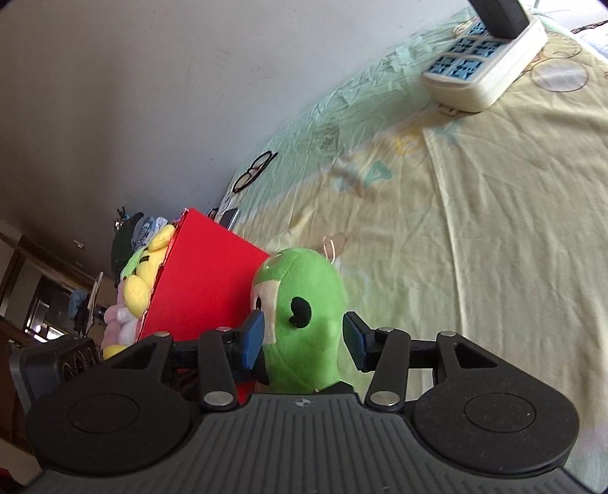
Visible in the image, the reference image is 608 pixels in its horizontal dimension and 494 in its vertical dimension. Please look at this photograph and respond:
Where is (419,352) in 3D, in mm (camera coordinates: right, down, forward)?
(40, 36, 87)

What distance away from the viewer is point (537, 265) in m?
0.125

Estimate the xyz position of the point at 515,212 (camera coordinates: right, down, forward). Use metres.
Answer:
(0.141, -0.022, 0.150)

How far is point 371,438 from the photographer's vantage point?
4.4 centimetres

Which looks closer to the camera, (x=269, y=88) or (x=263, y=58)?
(x=263, y=58)

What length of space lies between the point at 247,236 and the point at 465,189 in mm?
341

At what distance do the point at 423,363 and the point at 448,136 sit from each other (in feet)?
0.721

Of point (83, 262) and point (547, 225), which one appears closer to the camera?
point (547, 225)

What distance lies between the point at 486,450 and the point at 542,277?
0.134 metres

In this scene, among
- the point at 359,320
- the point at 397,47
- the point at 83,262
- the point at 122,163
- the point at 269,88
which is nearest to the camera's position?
the point at 359,320

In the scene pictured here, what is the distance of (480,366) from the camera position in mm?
68

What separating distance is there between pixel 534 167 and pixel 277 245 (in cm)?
29.2

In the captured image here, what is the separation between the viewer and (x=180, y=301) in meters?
0.237

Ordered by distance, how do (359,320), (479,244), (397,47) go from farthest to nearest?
(397,47) > (479,244) > (359,320)

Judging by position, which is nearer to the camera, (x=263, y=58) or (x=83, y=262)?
(x=263, y=58)

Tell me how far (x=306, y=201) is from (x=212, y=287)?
17.0 centimetres

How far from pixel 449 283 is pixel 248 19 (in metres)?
0.537

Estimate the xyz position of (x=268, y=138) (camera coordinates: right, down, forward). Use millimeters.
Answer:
(-88, -259, 644)

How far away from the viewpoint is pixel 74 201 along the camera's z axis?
1027mm

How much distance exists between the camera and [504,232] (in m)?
0.152

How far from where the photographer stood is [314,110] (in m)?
0.531

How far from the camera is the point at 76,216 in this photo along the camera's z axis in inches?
45.76

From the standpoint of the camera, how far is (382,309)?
0.655 feet
